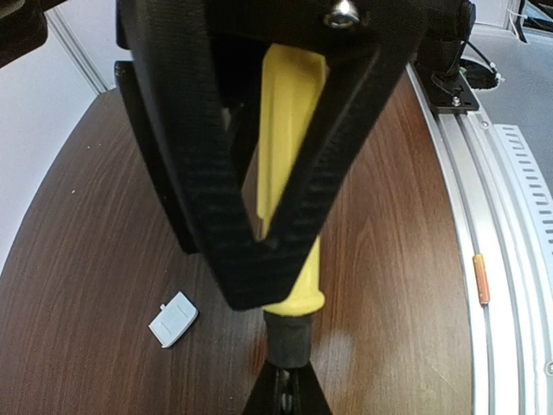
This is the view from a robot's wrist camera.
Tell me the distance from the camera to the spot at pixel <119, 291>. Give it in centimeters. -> Seen from the camera, the spot at pixel <119, 291> lies at a depth of 28.1 cm.
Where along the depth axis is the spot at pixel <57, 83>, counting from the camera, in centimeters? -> The camera is separated from the spot at pixel <57, 83> by 50.4 cm.
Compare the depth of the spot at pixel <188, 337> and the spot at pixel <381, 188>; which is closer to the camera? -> Of the spot at pixel <188, 337> and the spot at pixel <381, 188>, the one in front from the camera's view is the spot at pixel <188, 337>.
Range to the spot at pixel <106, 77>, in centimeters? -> The spot at pixel <106, 77> has a depth from the camera of 62.6 cm.
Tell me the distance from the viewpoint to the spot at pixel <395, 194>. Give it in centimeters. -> The scene depth at the spot at pixel <395, 194> is 27.0 cm.
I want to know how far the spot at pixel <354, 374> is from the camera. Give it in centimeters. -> The spot at pixel <354, 374> lies at roughly 19.5 cm from the camera.
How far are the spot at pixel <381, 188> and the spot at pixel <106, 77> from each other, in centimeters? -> The direct distance between the spot at pixel <381, 188> and the spot at pixel <106, 77> works out to 75.8 cm.
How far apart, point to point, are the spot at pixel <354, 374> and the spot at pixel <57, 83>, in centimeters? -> A string stretched from the spot at pixel <354, 374> to the spot at pixel <57, 83> would measure 80.5 cm.
